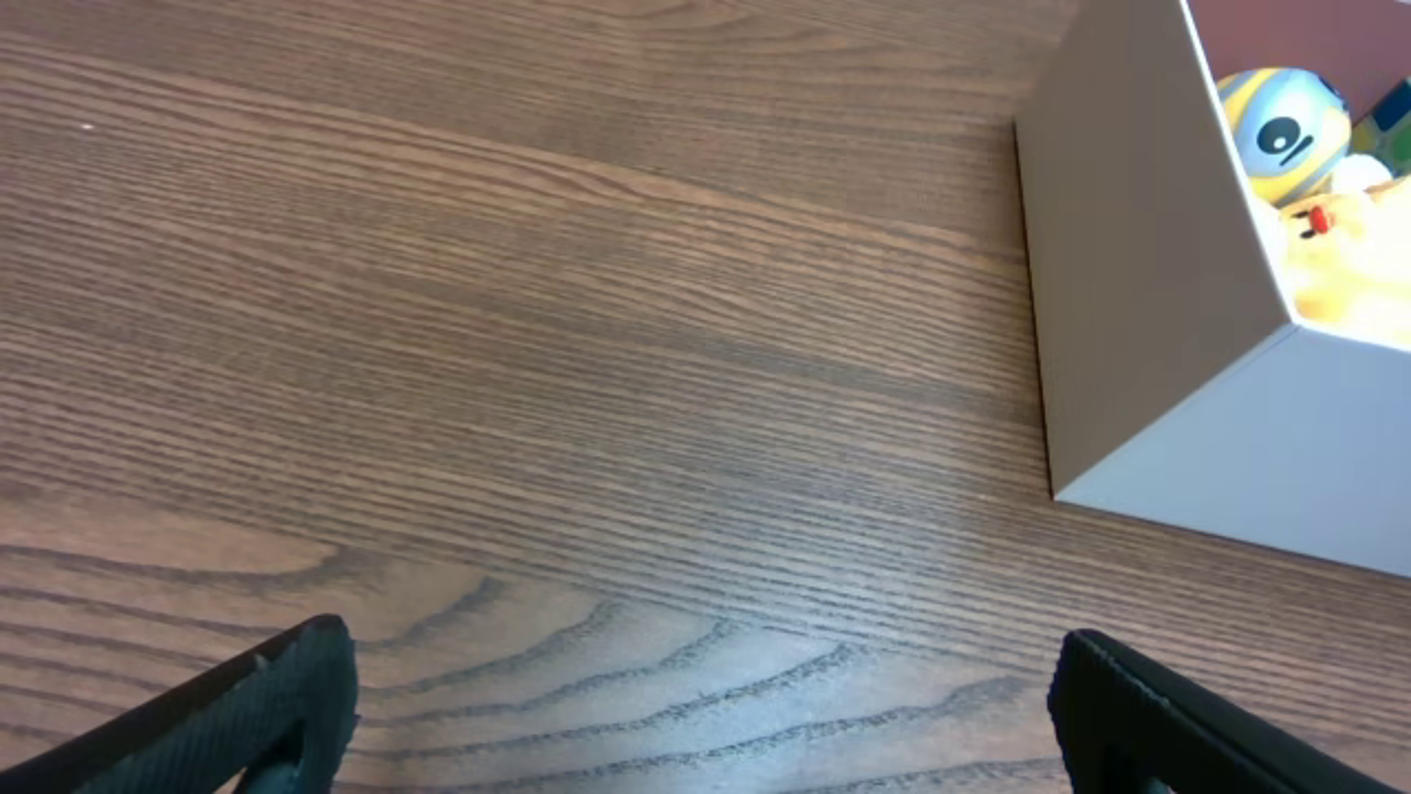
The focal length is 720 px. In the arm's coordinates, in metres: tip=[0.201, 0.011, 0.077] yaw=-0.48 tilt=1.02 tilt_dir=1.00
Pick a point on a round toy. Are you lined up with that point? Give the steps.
Round toy: pixel (1286, 111)
Where the gripper would land, going straight down: (647, 736)
Error right in the image ≈ 0.215 m
Error up in the image ≈ 0.204 m
Image right, in the arm's axes = (cos(yaw), sin(yaw)) = (cos(-0.48), sin(-0.48)) = (0.887, -0.462)
Image up, in the arm's axes = (-sin(yaw), cos(yaw)) = (0.462, 0.887)
Move = error right × image right + error up × image up = 0.215 × (0.887, -0.462) + 0.204 × (0.462, 0.887) = (0.285, 0.082) m
Goal = tip + move = (0.201, 0.011) + (0.285, 0.082) = (0.486, 0.093) m
Length of the move = √(0.285² + 0.082²) = 0.297 m
Lined up (within 0.02 m)? 0.297 ≥ 0.02, so no
